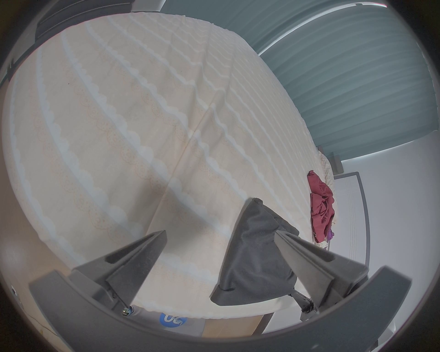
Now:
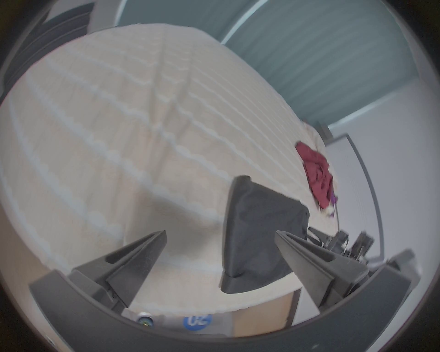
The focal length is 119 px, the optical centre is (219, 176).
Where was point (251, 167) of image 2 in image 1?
[267, 191]
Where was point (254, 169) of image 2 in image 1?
[268, 192]
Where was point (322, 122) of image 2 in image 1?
[336, 154]
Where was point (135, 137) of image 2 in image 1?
[171, 139]
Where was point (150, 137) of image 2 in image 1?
[185, 143]
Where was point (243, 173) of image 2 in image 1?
[258, 195]
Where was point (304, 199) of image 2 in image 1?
[303, 230]
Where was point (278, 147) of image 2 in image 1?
[293, 174]
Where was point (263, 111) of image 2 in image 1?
[287, 135]
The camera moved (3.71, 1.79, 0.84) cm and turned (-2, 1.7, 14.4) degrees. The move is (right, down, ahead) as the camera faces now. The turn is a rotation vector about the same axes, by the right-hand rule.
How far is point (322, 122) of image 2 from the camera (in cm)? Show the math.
Same point in image 1: (336, 154)
Lens distortion: too large to triangulate
Depth ~ 135.2 cm
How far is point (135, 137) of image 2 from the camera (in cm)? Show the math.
Same point in image 1: (171, 139)
Lens distortion: too large to triangulate
Depth ~ 14.5 cm
